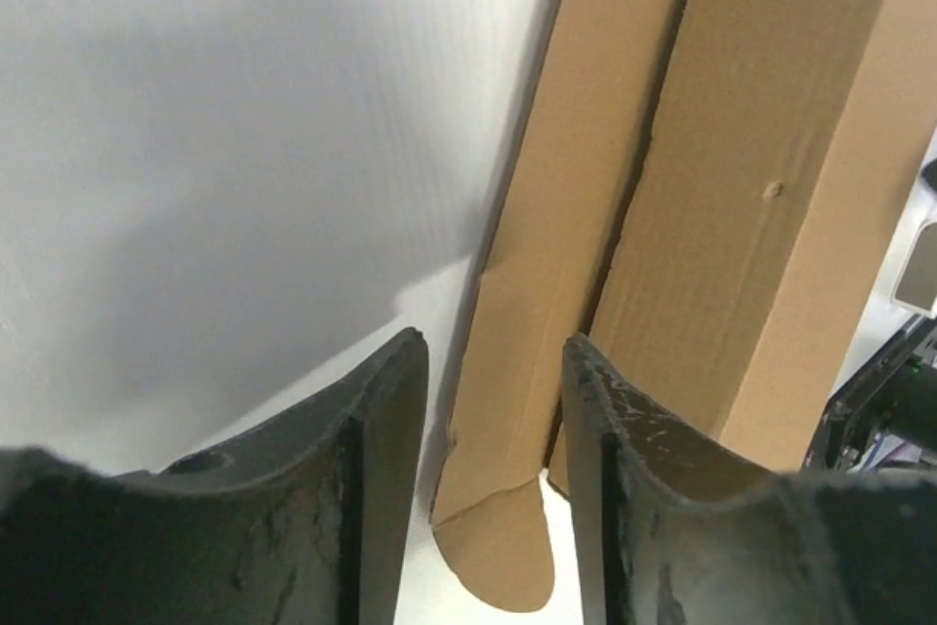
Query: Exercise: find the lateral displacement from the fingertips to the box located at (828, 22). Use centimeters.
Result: right: 7.7
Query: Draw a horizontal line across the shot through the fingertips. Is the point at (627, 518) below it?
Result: yes
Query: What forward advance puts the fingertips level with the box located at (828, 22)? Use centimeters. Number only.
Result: 5.9
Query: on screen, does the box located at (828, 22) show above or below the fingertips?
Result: above
